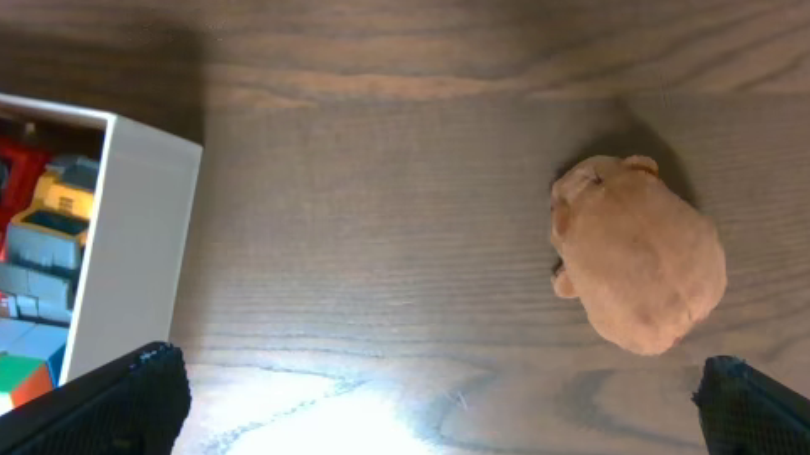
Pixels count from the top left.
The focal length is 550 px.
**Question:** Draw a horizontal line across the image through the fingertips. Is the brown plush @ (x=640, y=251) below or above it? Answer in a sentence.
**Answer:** The brown plush @ (x=640, y=251) appears above the fingertips in the image.

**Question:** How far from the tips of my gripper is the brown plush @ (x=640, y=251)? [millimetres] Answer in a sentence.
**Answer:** The distance separating the brown plush @ (x=640, y=251) from the fingertips is 214 millimetres.

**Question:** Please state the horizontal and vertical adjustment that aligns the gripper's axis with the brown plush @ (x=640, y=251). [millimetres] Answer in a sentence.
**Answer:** Move the gripper 103 millimetres to the right and 73 millimetres down.

